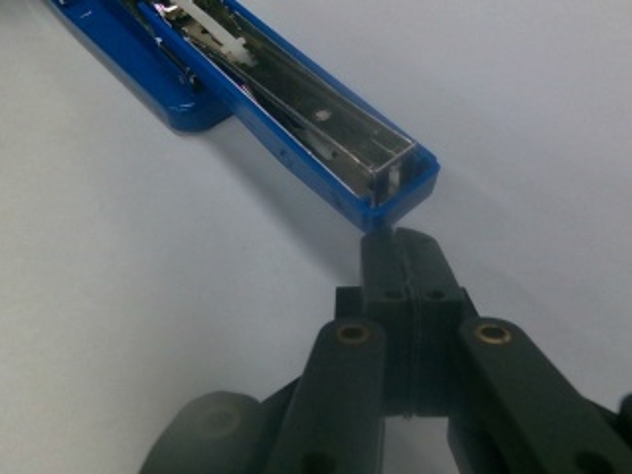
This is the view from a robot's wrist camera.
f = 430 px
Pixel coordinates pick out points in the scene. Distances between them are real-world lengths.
distance from the spot at [54, 216] to the spot at [293, 289]: 0.082 m
distance from the spot at [307, 66] to the spot at [457, 269]: 0.074 m
distance from the spot at [83, 20] to the spot at [56, 401]: 0.143 m
the spot at [56, 401] distance to camera: 0.117 m
the spot at [457, 269] depth: 0.126 m
lens-to-spot at [293, 289] distance: 0.127 m
